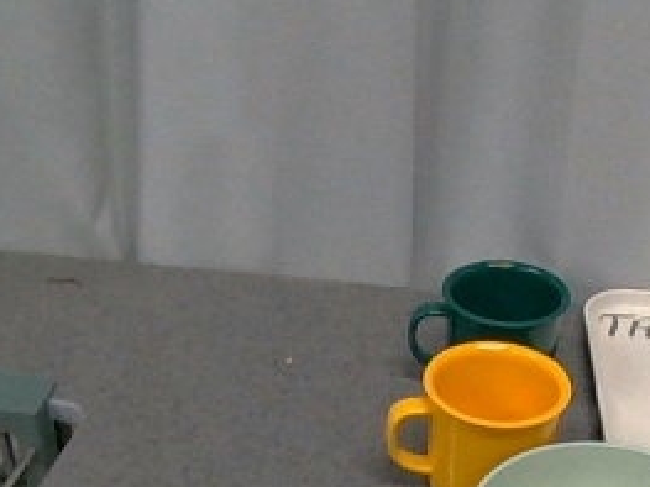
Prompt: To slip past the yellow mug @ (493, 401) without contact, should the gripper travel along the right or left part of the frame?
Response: Left

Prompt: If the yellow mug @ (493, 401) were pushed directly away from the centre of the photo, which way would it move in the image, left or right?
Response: Right

